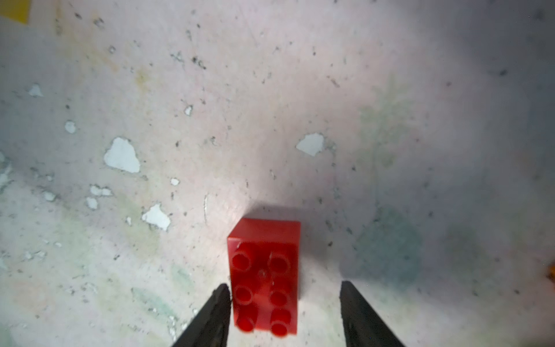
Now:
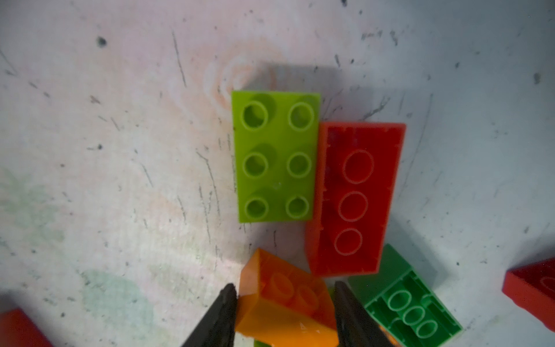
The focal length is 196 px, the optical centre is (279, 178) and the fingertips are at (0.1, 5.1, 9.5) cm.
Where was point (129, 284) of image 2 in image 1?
[415, 237]
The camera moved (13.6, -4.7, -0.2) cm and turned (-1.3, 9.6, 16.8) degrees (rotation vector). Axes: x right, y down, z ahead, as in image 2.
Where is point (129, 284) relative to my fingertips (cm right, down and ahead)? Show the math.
Same point in image 1: (415, 237)
Lens distortion: small
Without the rotation = (415, 237) rotated by (1.3, -9.6, -16.8) degrees = (380, 194)
Shift in x = 380 - 129 = 251 px
Pixels from centre = 380 - 279 = 101 px
Depth = (focal length · move right - pixels from centre · move ahead) / shift = (196 · 13.6 - 101 · (-0.2)) / 251 = (2665.6 - (-20.2)) / 251 = 2685.8 / 251 = 10.7 cm
Right of the camera ≈ -8.3 cm
Down from the camera ≈ 5.4 cm
From the fingertips = (right, down, depth) - fingertips = (-8.3, 5.4, 10.7) - (0.1, 5.1, 9.5) = (-8.4, 0.3, 1.2) cm
Is that point where the fingertips would close? no
